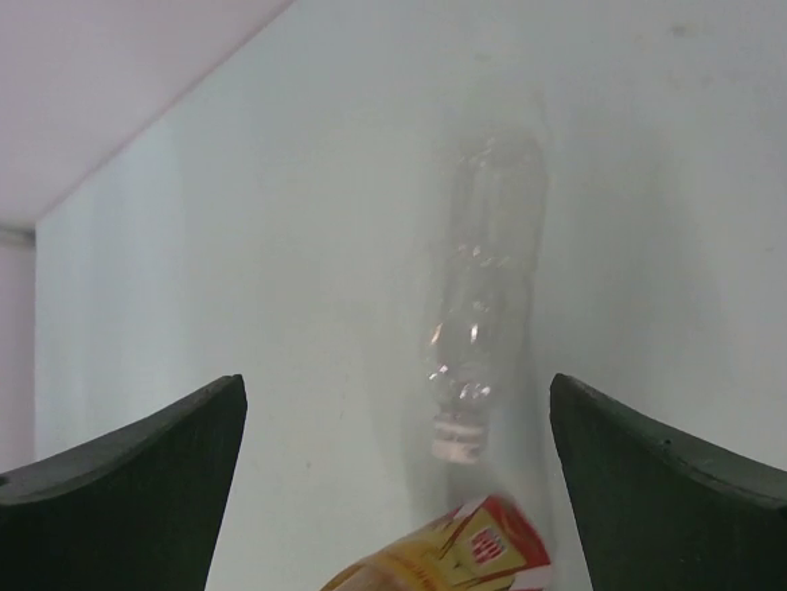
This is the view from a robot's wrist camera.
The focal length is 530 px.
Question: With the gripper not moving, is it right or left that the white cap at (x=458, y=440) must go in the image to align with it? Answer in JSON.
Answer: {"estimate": "left"}

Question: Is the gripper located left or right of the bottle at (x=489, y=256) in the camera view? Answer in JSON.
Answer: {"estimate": "left"}

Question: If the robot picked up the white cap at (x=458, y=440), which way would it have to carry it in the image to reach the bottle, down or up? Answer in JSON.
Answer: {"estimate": "up"}

